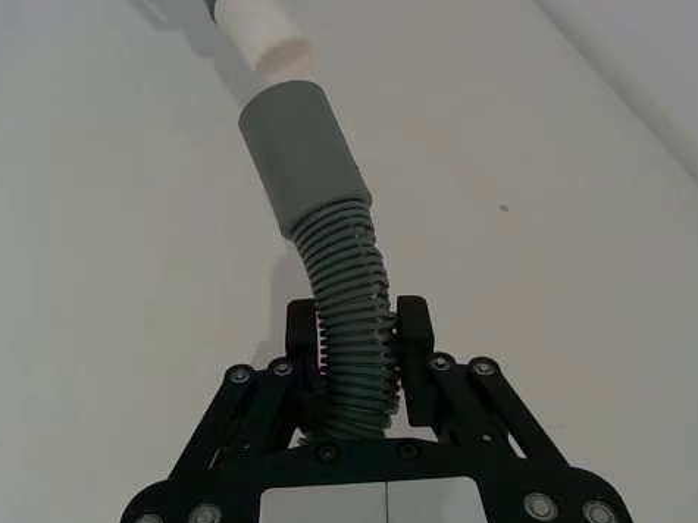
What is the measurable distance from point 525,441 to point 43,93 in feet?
0.784

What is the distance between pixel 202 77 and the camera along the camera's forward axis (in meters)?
0.271

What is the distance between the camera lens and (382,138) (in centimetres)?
27.9

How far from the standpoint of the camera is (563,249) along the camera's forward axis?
267 mm

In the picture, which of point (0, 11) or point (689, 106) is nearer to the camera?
point (0, 11)

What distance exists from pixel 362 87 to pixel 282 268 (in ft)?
0.377

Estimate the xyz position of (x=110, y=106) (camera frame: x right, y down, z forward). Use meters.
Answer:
(-0.105, -0.069, 0.252)

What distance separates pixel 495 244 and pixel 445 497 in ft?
0.555

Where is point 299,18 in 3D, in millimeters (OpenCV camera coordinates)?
(-27, -132, 310)

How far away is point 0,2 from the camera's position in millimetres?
268

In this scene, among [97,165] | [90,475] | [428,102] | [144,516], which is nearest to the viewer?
[144,516]

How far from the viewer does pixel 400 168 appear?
0.888 feet

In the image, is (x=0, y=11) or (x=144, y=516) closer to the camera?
(x=144, y=516)

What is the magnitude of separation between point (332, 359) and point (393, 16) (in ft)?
0.798

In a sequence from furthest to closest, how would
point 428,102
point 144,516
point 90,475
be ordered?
point 428,102 → point 90,475 → point 144,516

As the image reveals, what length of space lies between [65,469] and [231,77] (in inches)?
7.31

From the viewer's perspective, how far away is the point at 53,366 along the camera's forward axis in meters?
0.193

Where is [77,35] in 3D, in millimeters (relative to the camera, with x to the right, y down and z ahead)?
(-129, -107, 267)

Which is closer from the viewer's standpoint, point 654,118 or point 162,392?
point 162,392

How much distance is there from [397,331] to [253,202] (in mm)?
111

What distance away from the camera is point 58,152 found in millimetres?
235

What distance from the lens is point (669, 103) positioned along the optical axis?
0.344m

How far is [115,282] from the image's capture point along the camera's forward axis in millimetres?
212
